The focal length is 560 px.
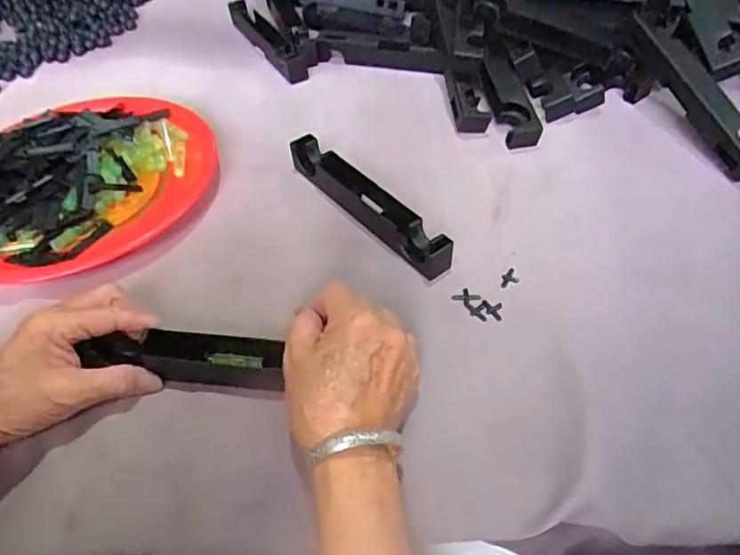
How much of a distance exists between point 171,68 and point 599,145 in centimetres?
52.0

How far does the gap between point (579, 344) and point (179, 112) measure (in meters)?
0.446

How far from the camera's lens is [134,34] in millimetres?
799

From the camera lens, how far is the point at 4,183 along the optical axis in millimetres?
492

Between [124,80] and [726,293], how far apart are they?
71.2 cm

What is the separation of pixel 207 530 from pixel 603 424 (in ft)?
0.851

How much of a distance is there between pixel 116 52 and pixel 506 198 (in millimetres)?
548

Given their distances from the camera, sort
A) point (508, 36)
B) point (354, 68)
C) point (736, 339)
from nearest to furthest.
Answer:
point (736, 339) → point (508, 36) → point (354, 68)

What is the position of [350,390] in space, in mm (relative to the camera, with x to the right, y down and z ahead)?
(-11, 64, 313)

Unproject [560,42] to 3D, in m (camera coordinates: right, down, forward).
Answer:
(0.198, -0.245, 0.579)

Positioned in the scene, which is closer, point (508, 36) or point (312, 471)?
point (312, 471)

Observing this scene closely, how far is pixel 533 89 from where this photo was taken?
586 millimetres

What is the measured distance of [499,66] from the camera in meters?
0.570

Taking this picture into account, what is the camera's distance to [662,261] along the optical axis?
1.471 feet

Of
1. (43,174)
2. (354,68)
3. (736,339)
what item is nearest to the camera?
(736,339)

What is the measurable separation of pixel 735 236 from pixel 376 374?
13.02 inches

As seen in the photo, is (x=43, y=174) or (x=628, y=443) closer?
(x=628, y=443)

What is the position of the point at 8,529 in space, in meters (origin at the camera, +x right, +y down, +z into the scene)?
(-0.229, 0.160, 0.353)

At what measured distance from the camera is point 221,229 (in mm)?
486

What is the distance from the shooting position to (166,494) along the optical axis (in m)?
0.355

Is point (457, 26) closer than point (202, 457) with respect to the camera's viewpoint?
No

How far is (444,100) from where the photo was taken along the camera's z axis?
587mm

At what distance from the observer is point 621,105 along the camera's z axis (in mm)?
595
